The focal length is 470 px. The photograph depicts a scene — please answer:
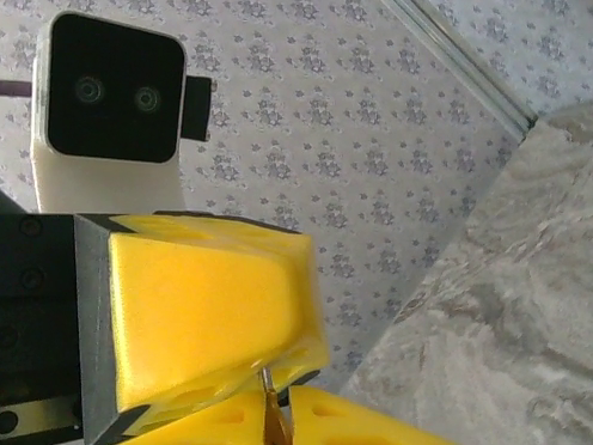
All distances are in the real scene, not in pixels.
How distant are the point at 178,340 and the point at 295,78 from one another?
74.2 centimetres

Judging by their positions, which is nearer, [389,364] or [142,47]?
[142,47]

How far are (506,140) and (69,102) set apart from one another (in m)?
0.878

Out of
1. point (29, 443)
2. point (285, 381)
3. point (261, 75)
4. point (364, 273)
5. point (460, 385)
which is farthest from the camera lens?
point (364, 273)

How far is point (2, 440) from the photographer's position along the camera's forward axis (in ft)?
0.406

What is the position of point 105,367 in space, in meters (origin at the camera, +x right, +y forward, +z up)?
(-0.039, 0.092, -0.030)

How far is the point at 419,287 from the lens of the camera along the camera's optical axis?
75.5 cm

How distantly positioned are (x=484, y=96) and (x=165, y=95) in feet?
2.695

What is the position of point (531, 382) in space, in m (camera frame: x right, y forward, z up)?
(0.236, 0.474, -0.161)

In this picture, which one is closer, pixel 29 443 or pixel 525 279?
pixel 29 443

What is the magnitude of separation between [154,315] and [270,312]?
0.071 feet

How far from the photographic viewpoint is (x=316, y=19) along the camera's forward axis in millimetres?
783

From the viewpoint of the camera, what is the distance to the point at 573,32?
668 mm

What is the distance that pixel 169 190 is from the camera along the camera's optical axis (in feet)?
0.539

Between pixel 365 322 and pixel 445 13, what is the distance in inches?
21.23

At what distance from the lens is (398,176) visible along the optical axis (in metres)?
0.829

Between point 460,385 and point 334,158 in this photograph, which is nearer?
point 460,385

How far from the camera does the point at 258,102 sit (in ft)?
2.500

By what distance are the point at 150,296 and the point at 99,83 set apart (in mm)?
91

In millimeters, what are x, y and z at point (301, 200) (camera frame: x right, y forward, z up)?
(8, 785, 37)

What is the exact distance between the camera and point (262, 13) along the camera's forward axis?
2.492 ft

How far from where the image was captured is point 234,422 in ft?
0.246

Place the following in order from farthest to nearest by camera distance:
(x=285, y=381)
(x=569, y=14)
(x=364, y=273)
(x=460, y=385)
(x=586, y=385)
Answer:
(x=364, y=273) → (x=569, y=14) → (x=460, y=385) → (x=586, y=385) → (x=285, y=381)
